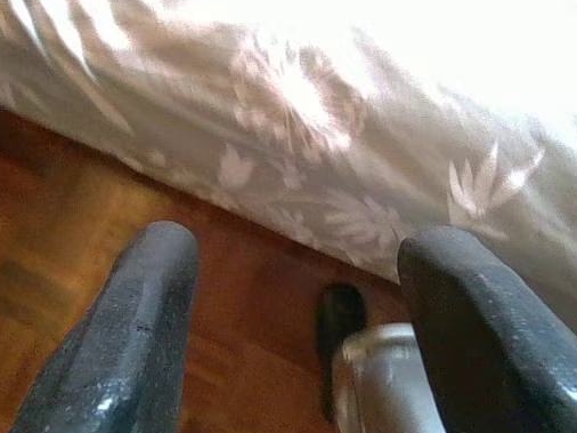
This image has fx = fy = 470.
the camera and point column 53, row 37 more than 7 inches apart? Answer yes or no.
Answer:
Yes
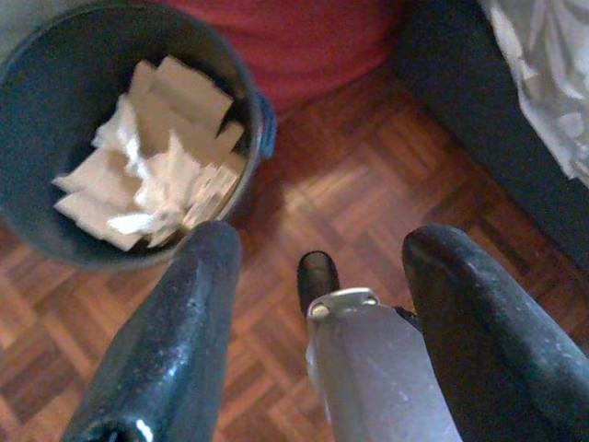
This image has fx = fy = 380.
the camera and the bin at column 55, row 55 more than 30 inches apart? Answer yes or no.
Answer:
No
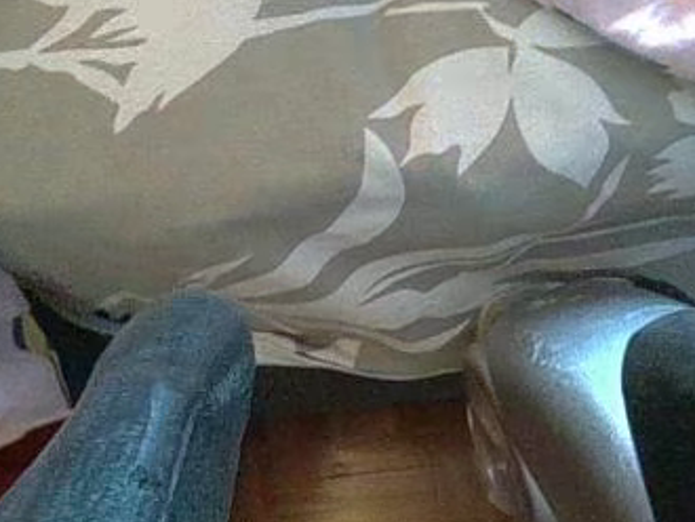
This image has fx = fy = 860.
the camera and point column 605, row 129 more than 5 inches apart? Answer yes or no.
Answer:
Yes
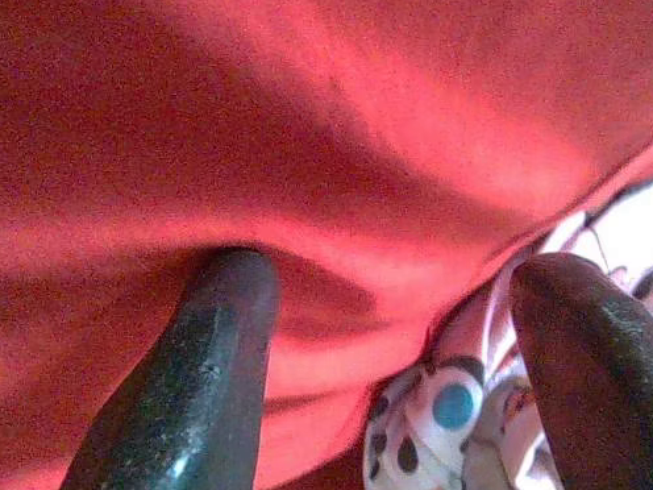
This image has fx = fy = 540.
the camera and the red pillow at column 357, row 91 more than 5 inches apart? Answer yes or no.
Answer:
No
